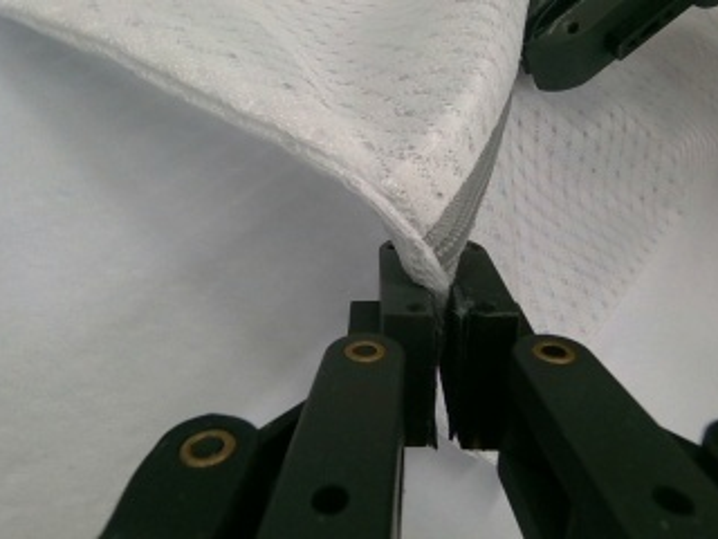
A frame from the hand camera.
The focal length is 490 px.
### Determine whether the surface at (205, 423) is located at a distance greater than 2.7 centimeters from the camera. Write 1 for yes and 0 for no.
1

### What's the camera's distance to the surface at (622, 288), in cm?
16.3 centimeters, roughly.

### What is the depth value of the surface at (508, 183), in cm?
Around 15.8 centimeters.

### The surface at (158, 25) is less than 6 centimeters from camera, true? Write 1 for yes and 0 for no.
0

